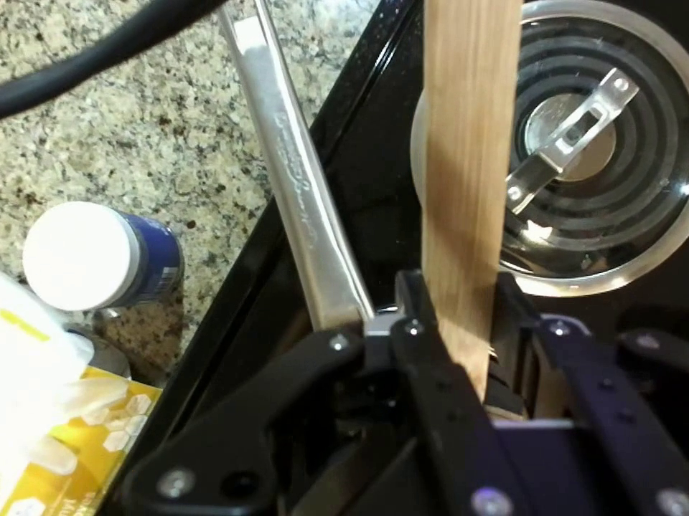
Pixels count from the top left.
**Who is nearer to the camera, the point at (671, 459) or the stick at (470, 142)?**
point at (671, 459)

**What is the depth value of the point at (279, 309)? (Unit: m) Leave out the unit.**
0.336

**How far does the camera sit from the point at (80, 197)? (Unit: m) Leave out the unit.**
0.410

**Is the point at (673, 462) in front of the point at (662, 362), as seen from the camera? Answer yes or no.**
yes

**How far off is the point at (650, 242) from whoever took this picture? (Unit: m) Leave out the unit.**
0.305

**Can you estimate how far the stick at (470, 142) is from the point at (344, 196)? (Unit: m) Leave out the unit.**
0.201

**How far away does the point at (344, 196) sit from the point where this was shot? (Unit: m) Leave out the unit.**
0.335

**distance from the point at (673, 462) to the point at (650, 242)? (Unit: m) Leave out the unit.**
0.268

